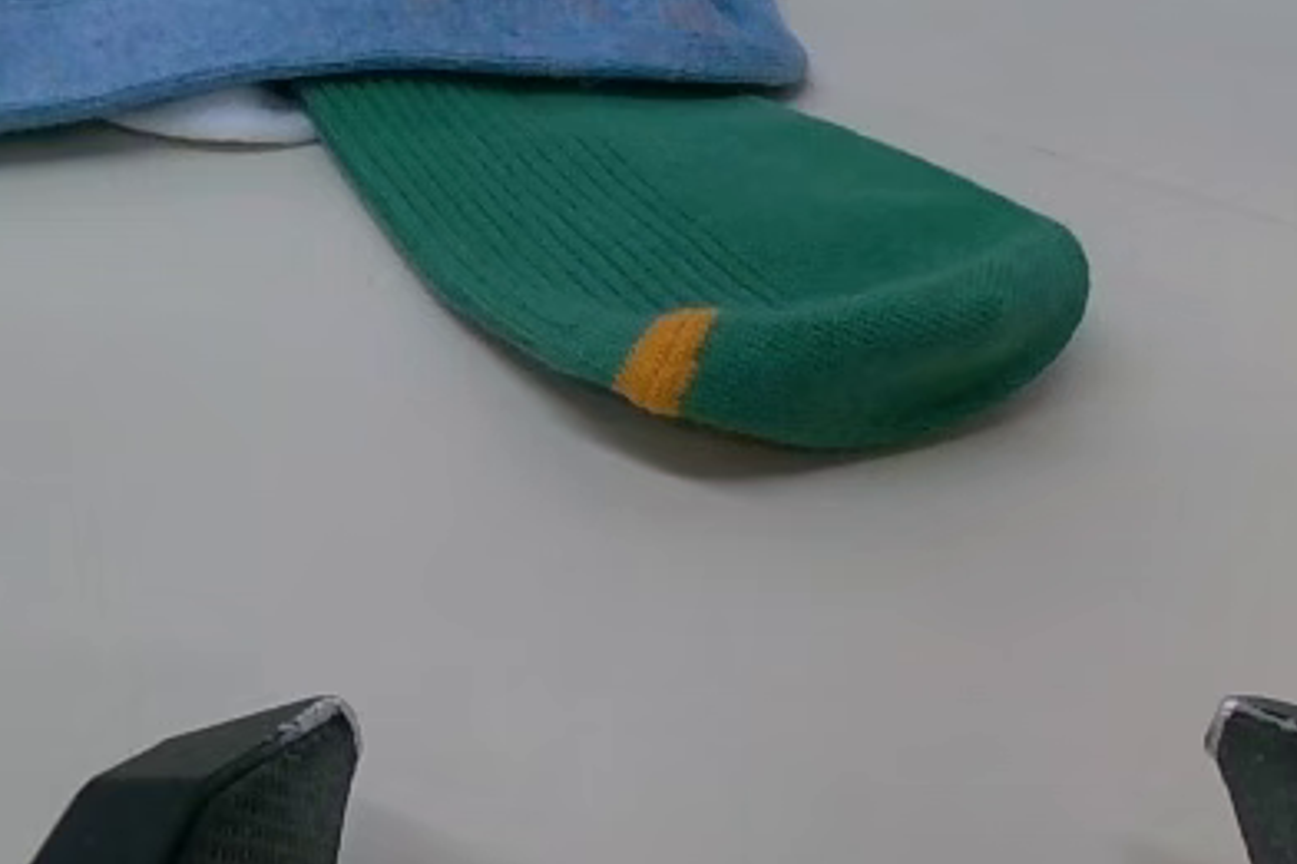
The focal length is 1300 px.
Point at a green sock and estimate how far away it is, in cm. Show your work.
Position in the image: (732, 263)
Edges: (348, 174), (1067, 338)
Size in pixels = √((1067 − 348)² + (338 − 174)²) = 737 px
True size ≈ 11.1 cm
Depth = focal length × true size / size in pixels = 1300 × 11.1 / 737 = 19.6 cm
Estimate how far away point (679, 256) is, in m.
0.189
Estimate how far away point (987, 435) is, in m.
0.176
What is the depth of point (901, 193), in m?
0.204
